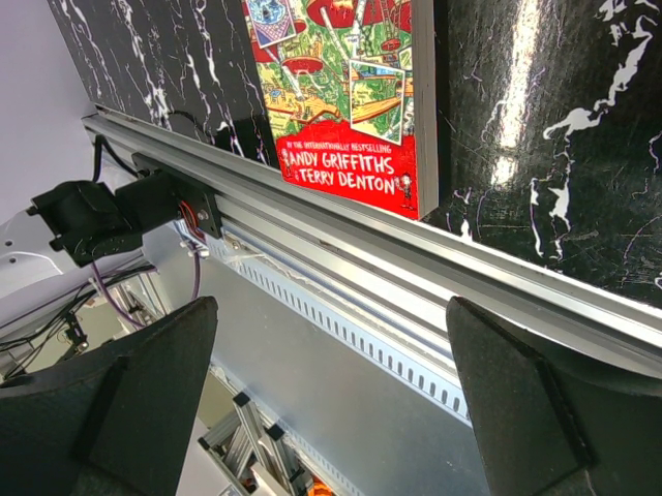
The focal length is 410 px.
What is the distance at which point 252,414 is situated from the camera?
32.08 inches

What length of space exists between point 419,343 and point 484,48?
0.698ft

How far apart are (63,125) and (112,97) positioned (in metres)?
0.202

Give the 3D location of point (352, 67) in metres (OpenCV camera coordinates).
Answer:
(0.009, -0.099, 0.216)

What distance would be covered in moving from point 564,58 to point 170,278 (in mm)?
753

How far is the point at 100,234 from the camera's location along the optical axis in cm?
43.2

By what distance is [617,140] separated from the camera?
162mm

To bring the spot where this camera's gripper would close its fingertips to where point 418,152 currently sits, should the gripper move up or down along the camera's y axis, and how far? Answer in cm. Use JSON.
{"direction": "up", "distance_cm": 7.2}

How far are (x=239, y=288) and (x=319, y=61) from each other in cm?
37.1

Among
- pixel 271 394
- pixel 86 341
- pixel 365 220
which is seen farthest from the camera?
pixel 86 341

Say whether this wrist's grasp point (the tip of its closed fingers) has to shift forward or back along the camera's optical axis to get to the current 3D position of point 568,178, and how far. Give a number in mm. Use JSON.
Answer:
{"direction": "forward", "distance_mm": 33}

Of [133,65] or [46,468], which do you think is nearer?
[46,468]

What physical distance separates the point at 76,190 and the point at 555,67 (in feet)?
1.463

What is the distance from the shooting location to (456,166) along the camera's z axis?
22.1 centimetres

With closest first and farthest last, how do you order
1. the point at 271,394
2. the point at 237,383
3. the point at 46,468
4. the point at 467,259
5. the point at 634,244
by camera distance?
the point at 46,468 → the point at 634,244 → the point at 467,259 → the point at 271,394 → the point at 237,383

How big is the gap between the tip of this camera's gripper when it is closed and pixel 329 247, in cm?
20.1

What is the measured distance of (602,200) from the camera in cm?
17.7

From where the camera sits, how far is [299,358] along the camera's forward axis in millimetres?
512

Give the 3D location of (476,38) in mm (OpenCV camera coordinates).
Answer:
(64, -97, 181)

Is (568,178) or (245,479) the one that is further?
(245,479)

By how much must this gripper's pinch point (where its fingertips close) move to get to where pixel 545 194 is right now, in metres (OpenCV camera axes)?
(0.103, -0.047, 0.044)

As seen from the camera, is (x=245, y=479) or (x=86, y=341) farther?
(x=245, y=479)

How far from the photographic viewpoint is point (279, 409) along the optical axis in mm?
688

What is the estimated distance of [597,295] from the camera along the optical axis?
209mm

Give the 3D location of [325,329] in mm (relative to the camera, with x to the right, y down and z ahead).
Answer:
(-10, 79, 420)

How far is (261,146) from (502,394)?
11.55 inches

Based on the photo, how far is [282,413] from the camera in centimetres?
68.8
